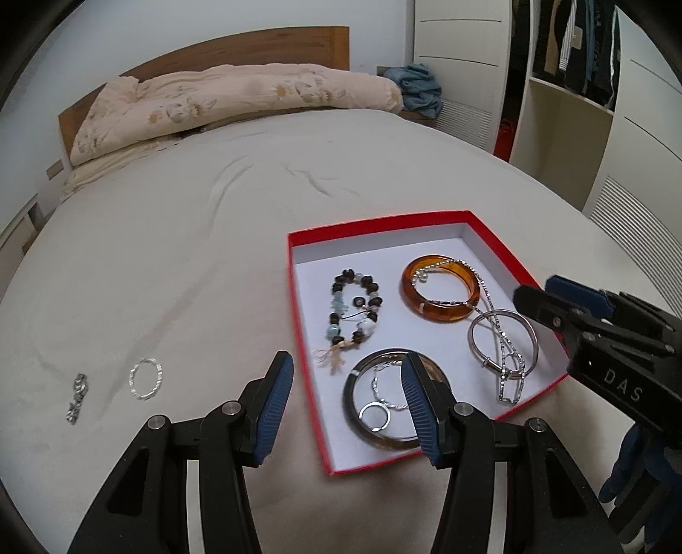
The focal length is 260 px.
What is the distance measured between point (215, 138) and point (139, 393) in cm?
88.9

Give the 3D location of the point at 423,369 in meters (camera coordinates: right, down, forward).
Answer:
(0.031, 0.032, 0.101)

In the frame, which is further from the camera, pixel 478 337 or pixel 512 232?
pixel 512 232

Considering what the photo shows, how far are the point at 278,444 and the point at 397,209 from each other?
12.34 inches

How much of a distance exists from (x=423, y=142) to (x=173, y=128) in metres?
0.982

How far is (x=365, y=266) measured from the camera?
0.847 ft

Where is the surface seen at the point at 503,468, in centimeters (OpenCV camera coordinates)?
(11.0, 12.6, 12.8)

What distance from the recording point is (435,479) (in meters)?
0.131

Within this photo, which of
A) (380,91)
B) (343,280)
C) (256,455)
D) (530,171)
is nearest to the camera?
(256,455)

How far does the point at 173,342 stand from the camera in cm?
20.0

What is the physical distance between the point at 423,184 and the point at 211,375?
415mm

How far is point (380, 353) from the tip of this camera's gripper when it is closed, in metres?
0.065

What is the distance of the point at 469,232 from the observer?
27.1cm

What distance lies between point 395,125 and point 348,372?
870 mm

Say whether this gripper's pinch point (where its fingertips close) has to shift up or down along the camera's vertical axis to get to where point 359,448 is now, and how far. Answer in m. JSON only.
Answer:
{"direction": "down", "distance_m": 0.069}

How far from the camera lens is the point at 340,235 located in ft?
0.834

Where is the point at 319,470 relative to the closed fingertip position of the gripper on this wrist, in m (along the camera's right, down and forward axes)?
(-0.017, 0.081, 0.009)

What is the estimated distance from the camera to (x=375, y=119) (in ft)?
2.671

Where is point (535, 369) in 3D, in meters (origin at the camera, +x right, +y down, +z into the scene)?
(0.162, 0.068, 0.175)

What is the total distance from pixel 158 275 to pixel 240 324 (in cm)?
15.1

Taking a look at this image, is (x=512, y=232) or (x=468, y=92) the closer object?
(x=512, y=232)

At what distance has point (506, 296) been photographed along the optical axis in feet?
0.747

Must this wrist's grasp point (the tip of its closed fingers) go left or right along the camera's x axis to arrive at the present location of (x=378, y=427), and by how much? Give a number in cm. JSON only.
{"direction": "right", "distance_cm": 2.1}

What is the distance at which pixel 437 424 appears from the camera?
0.071 m

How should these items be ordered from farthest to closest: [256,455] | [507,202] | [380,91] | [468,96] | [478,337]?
[468,96] > [380,91] > [507,202] > [478,337] > [256,455]

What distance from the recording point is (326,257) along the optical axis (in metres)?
0.266

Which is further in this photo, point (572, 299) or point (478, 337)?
point (478, 337)
